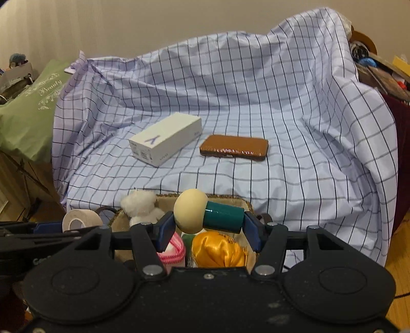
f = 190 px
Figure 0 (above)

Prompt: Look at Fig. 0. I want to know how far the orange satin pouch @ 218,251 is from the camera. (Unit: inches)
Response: 8.9

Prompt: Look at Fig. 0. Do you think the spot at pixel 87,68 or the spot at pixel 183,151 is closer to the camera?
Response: spot at pixel 183,151

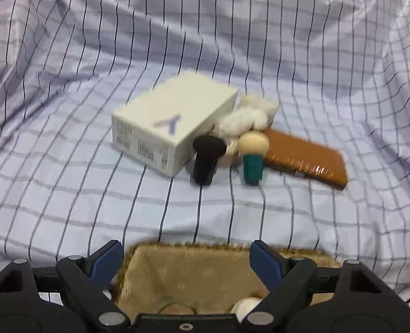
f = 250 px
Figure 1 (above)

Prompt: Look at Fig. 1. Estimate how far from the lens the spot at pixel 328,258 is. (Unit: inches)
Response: 9.7

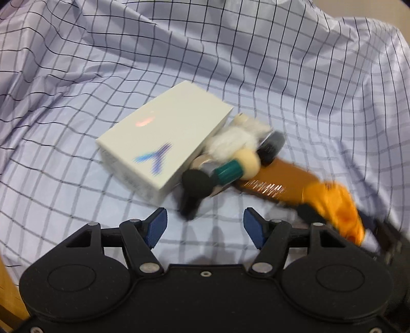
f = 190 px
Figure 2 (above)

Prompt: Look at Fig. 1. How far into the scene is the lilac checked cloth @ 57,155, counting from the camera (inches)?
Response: 11.3

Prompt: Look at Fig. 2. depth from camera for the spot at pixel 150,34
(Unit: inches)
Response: 11.7

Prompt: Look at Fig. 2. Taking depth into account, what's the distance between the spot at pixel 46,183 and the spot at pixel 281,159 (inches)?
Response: 13.7

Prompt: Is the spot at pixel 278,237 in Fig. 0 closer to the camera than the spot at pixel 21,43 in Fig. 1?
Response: yes

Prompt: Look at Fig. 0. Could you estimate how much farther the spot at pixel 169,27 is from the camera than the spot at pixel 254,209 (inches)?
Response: 8.0

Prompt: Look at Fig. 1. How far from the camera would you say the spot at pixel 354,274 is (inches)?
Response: 3.1

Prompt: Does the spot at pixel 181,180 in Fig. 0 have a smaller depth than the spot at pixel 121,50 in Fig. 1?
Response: yes

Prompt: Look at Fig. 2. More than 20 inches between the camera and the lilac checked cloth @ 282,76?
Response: no

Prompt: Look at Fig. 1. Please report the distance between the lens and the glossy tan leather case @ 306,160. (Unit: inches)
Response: 12.8

